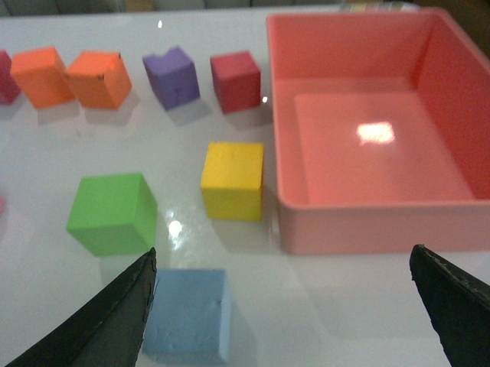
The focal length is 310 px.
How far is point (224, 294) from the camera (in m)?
0.245
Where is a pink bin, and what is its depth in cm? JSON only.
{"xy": [381, 93], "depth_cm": 47.1}
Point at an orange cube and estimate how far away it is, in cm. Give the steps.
Pixel: (97, 76)
Endpoints: (66, 78), (130, 81)
Apparent span = √((130 - 66)² + (81 - 78)²) = 64 px
Physical span ≈ 9.0 cm
Depth = focal length · physical span / apparent span = 310 · 9.0 / 64 = 43.6 cm
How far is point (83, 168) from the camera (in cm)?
40.2
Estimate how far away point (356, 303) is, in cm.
29.0
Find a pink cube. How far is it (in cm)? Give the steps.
Pixel: (235, 72)
Endpoints: (232, 53), (242, 109)
Apparent span = √((242 - 232)² + (109 - 53)²) = 57 px
Physical span ≈ 8.0 cm
Depth = focal length · physical span / apparent span = 310 · 8.0 / 57 = 43.5 cm
